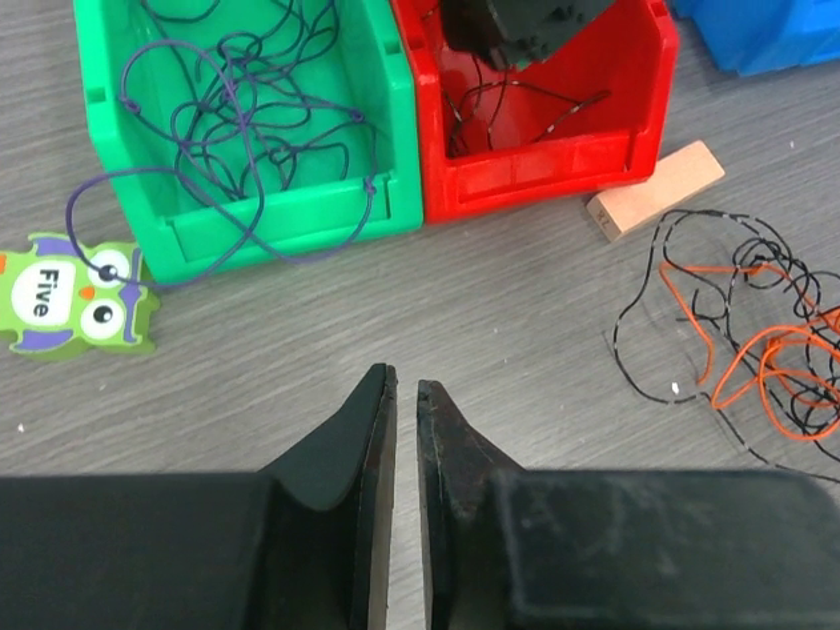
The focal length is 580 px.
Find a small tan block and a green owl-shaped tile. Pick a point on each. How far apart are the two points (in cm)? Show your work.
Small tan block: pixel (622, 207), depth: about 29.6 cm
Green owl-shaped tile: pixel (61, 307), depth: about 24.6 cm
Offset across the image: about 26.4 cm
Depth offset = 29.6 - 24.6 = 5.0 cm
Total distance = sqrt(offset across the image^2 + depth offset^2) = sqrt(26.4^2 + 5.0^2) = 26.9 cm
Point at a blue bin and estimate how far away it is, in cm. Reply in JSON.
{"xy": [763, 33], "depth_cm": 30.0}
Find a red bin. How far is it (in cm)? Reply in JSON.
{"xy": [505, 165], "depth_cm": 26.0}
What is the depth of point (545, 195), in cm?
27.7
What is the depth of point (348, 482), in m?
0.08
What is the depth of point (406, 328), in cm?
28.2
